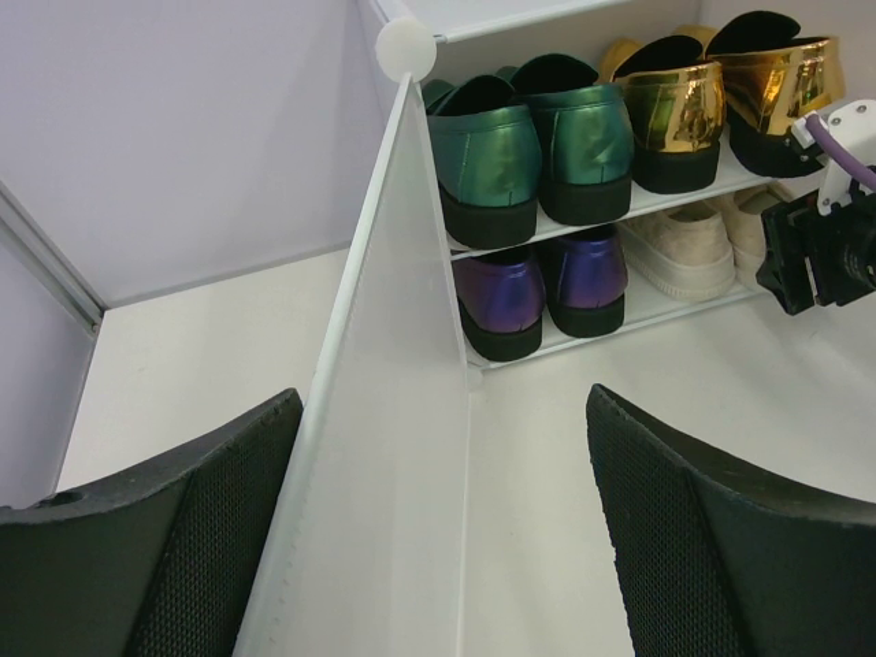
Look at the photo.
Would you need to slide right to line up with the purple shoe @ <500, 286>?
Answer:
yes
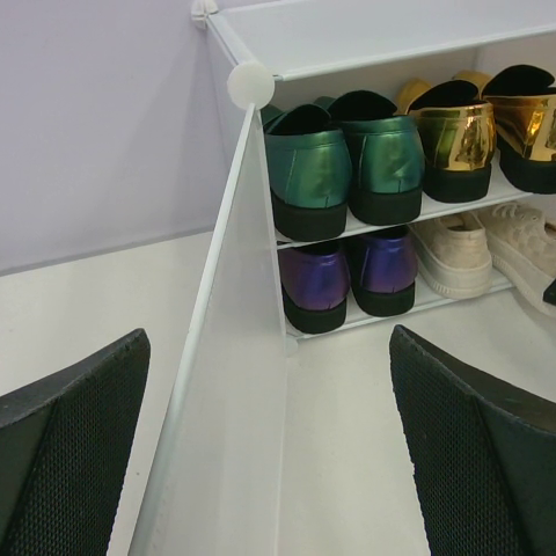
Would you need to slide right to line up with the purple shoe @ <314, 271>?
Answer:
yes
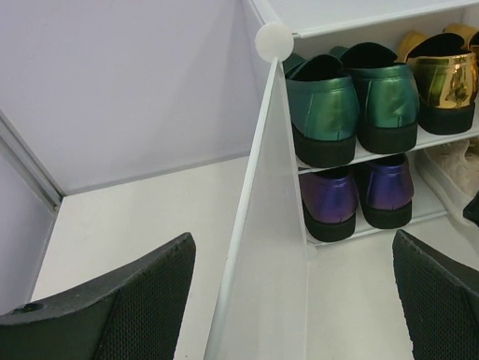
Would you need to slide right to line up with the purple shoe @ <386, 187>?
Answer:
yes
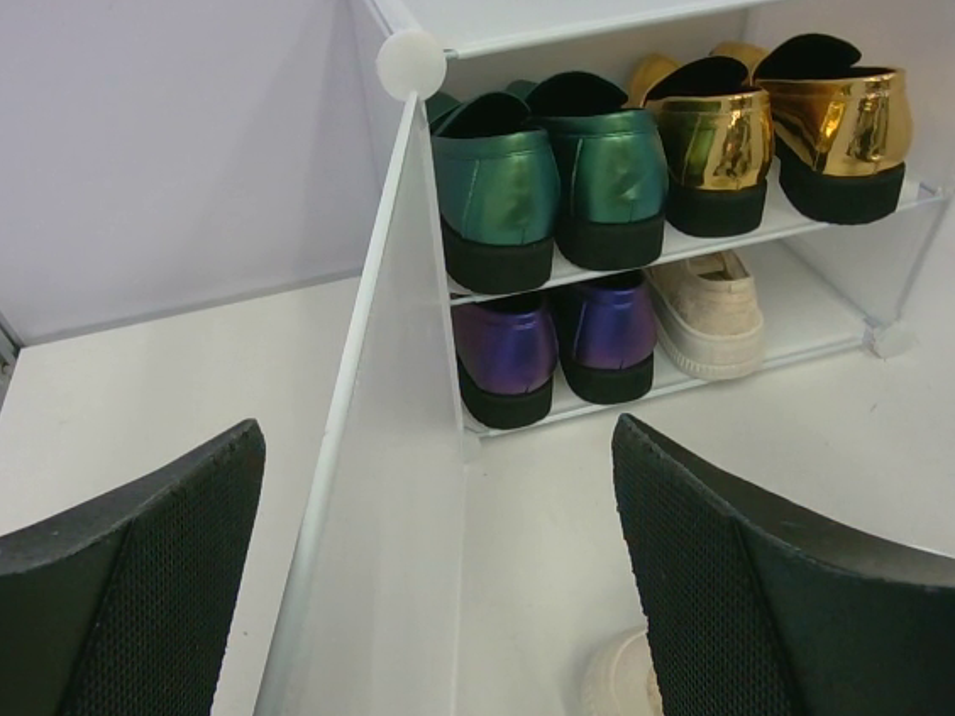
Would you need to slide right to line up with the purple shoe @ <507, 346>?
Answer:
yes
